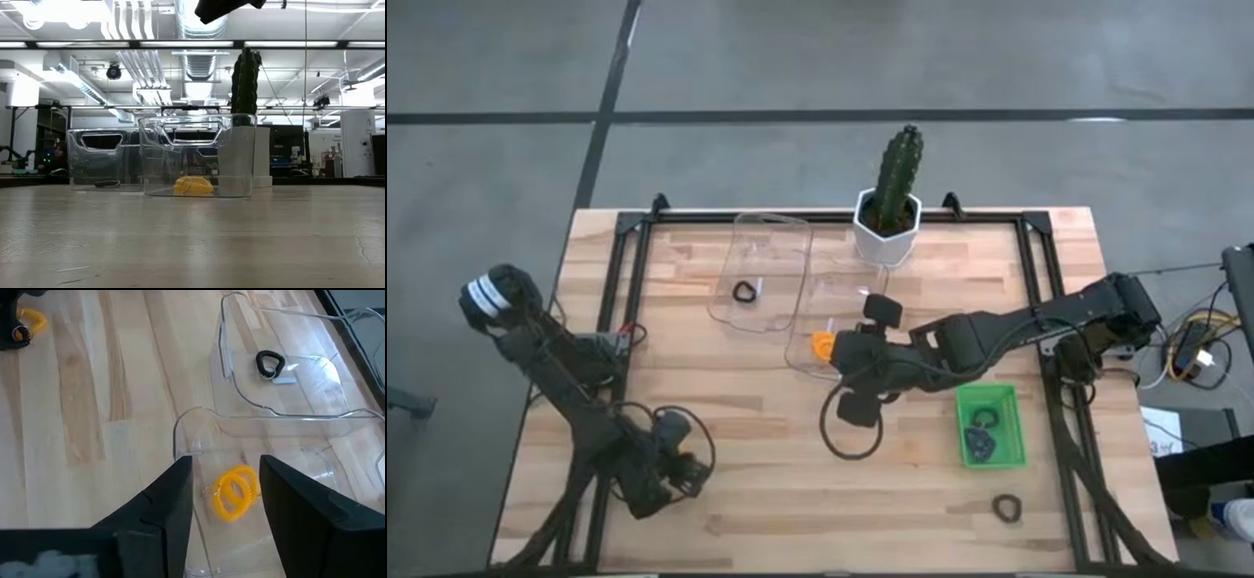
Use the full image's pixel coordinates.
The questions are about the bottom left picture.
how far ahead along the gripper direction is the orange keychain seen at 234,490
196 millimetres forward.
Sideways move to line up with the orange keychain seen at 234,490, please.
Approximately 25 millimetres to the right.
